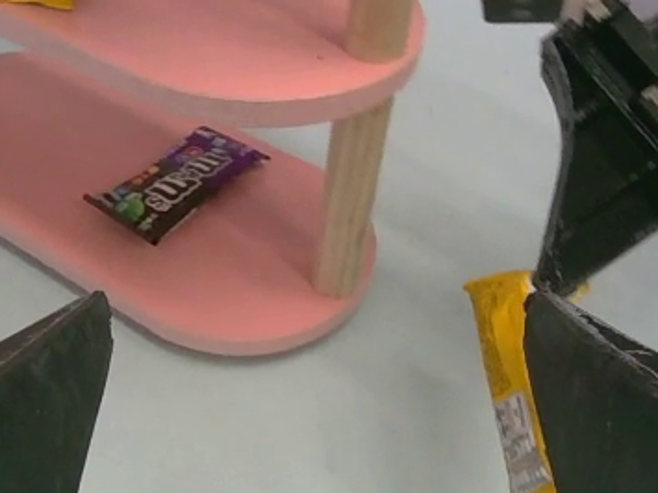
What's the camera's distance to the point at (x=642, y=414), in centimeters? 9.6 cm
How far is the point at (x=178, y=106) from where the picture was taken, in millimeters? 309 mm
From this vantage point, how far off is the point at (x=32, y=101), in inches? 21.7 in
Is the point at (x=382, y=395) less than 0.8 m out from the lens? yes
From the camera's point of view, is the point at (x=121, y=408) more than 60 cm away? no
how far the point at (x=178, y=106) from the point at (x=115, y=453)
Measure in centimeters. 19.5 cm
